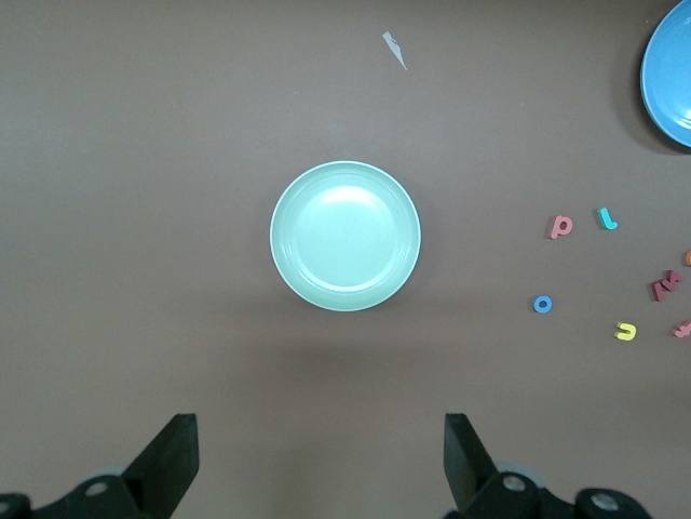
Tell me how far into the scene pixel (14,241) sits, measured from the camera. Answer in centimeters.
57.6 cm.
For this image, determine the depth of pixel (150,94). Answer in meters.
0.550 m.
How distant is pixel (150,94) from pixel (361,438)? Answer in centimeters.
56.0 cm.
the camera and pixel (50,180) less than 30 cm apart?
No.
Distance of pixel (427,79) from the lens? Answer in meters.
0.547 m.
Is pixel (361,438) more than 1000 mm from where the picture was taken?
No.
